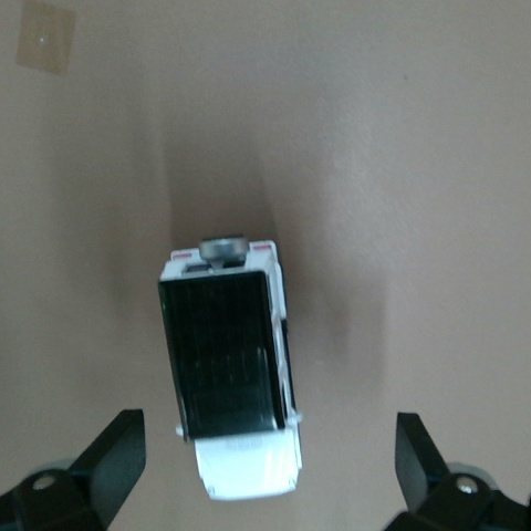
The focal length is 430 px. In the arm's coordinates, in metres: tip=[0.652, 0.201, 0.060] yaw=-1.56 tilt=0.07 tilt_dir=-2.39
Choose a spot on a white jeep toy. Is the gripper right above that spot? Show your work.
White jeep toy: at (230, 371)
Where the gripper would land: (274, 402)
Gap right in the picture ≈ -0.018 m
Gap up in the picture ≈ 0.014 m
Picture right, in the arm's axes = (cos(yaw), sin(yaw)) = (cos(-1.56), sin(-1.56)) = (0.011, -1.000)
Picture up, in the arm's axes = (-sin(yaw), cos(yaw)) = (1.000, 0.011)
Move = gap right · picture right + gap up · picture up = -0.018 · (0.011, -1.000) + 0.014 · (1.000, 0.011) = (0.014, 0.018) m
Target = tip + move = (0.652, 0.201) + (0.014, 0.018) = (0.666, 0.219) m
Distance to move = √(0.014² + 0.018²) = 0.023 m
Lined up (within 0.02 m)? 0.023 ≥ 0.02, so no
